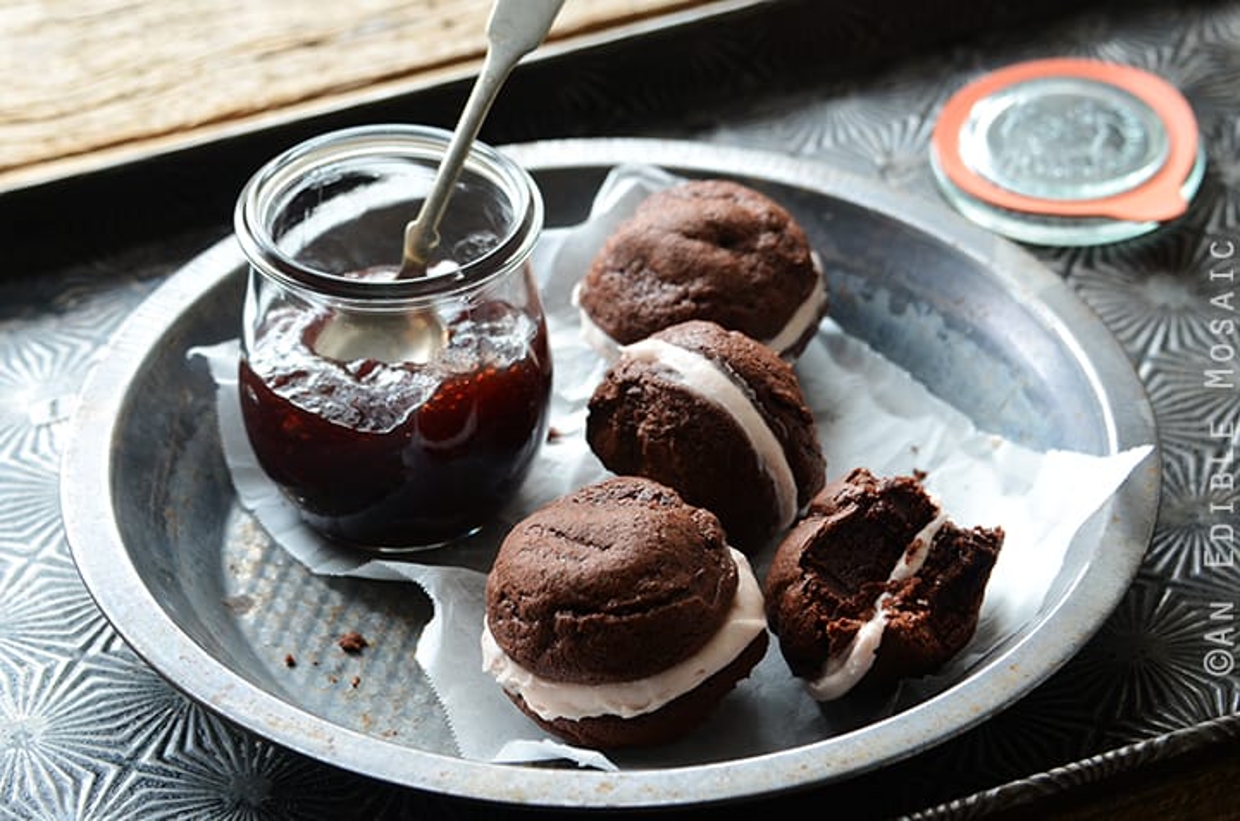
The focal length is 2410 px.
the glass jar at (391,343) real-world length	9cm.
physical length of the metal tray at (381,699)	24cm.
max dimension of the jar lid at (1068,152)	7cm.
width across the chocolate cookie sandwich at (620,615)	5cm.
